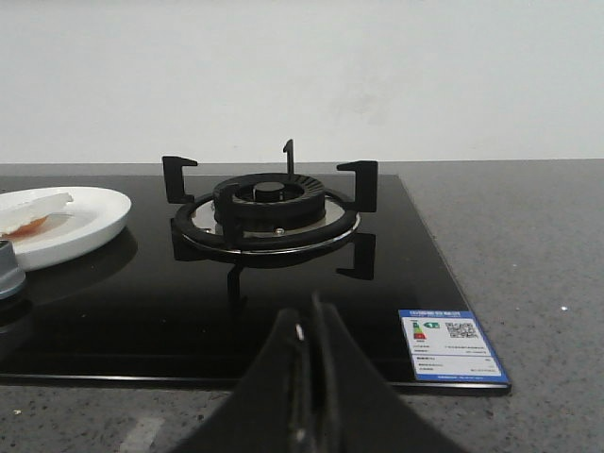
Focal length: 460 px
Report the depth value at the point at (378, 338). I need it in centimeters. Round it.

27 cm.

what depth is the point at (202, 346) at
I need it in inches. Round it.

10 in.

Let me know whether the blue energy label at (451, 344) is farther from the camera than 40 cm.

No.

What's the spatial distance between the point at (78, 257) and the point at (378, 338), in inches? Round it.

10 in.

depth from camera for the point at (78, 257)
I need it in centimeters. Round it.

38 cm.

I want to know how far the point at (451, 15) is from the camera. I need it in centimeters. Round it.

63 cm.

